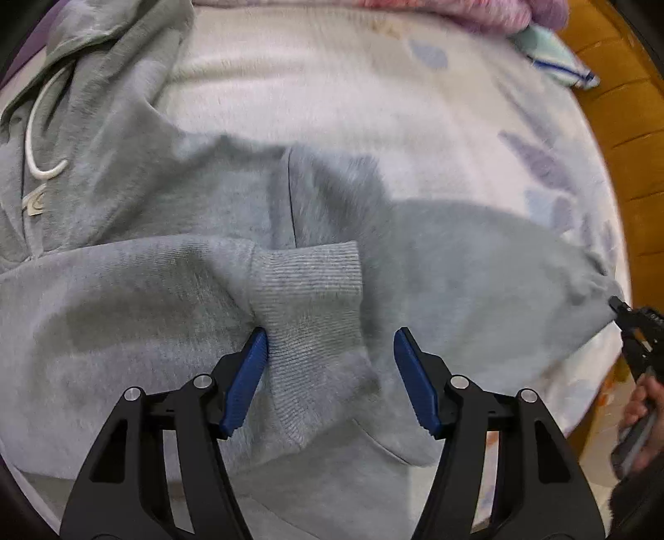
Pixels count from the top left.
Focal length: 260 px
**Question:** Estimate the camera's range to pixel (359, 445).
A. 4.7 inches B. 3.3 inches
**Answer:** A. 4.7 inches

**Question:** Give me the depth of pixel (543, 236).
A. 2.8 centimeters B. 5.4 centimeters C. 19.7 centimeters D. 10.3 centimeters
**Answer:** C. 19.7 centimeters

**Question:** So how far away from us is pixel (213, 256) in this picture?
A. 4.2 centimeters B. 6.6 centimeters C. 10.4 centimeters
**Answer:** C. 10.4 centimeters

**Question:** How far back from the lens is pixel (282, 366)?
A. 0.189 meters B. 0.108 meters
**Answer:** B. 0.108 meters

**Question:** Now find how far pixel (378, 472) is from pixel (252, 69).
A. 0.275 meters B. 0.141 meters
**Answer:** A. 0.275 meters

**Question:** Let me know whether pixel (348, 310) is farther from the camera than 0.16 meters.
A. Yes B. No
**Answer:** B. No

